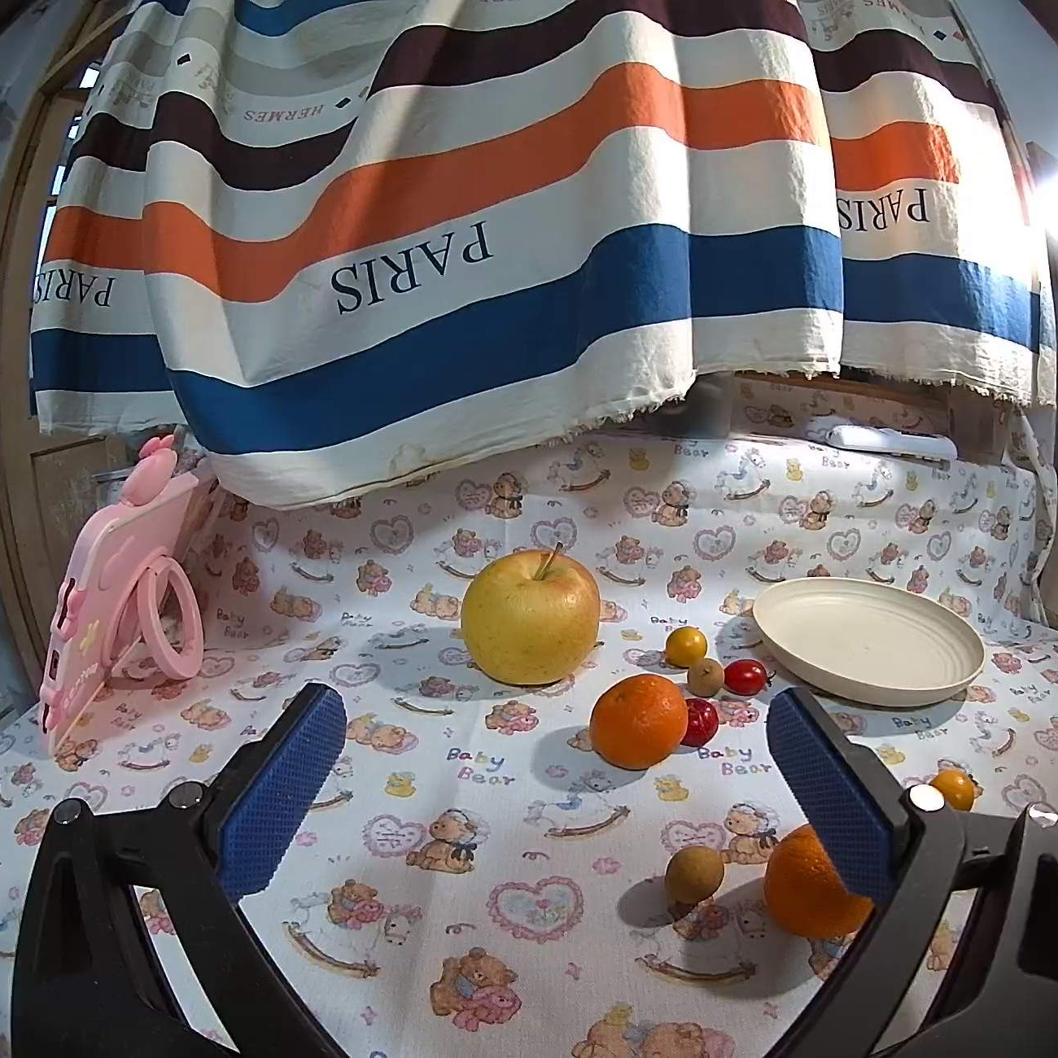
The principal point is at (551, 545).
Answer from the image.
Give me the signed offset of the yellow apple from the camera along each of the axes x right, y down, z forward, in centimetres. (-1.2, 4.1, 28.4)
